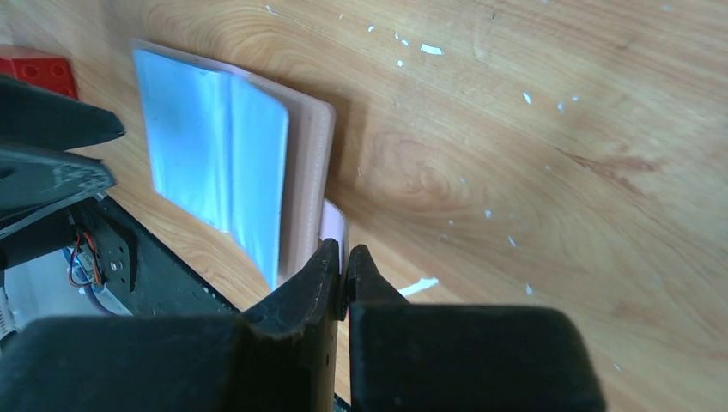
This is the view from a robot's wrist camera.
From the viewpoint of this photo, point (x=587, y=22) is 108 millimeters away.
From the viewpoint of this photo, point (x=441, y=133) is 143 millimeters away.
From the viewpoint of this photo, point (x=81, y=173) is 167 millimeters away.
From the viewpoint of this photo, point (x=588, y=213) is 126 millimeters away.
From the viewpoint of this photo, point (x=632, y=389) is 138 millimeters away.
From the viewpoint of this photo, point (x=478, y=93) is 131 millimeters away.
